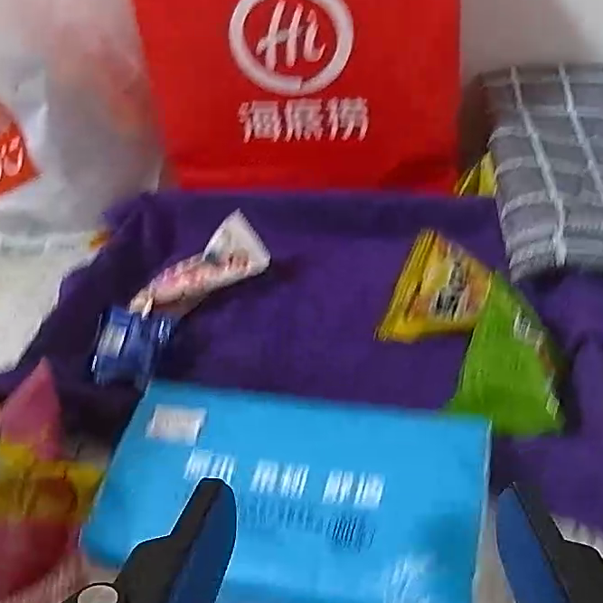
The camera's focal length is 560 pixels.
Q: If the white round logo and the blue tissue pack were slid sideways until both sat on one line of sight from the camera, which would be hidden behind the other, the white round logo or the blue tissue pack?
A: The white round logo
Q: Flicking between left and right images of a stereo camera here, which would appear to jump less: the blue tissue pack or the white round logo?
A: The white round logo
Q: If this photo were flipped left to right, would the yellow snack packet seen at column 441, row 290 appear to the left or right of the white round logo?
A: Left
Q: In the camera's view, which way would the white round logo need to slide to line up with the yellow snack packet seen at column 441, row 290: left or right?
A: Right
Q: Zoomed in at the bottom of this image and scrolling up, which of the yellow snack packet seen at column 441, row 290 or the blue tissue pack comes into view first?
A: The blue tissue pack
